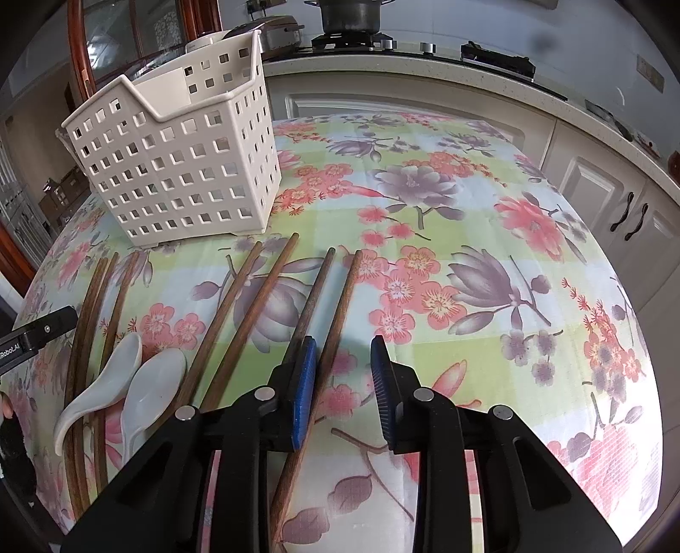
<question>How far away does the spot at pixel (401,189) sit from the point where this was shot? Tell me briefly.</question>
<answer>That's 22.0 centimeters.</answer>
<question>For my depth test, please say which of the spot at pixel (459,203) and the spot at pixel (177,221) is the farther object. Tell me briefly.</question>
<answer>The spot at pixel (459,203) is farther.</answer>
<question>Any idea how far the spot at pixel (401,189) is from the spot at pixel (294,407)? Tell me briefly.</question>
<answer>Just about 20.2 centimeters.</answer>
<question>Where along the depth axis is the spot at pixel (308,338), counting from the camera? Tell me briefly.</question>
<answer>Depth: 12.0 centimeters.</answer>
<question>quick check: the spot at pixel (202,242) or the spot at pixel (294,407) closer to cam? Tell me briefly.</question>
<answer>The spot at pixel (294,407), I think.</answer>
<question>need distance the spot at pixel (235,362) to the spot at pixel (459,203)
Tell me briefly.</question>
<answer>Approximately 21.0 centimeters.</answer>
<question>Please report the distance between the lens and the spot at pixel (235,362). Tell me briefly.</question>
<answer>About 13.1 centimeters from the camera.</answer>
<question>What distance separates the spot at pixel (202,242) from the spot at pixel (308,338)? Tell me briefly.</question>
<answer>roughly 13.6 centimeters</answer>
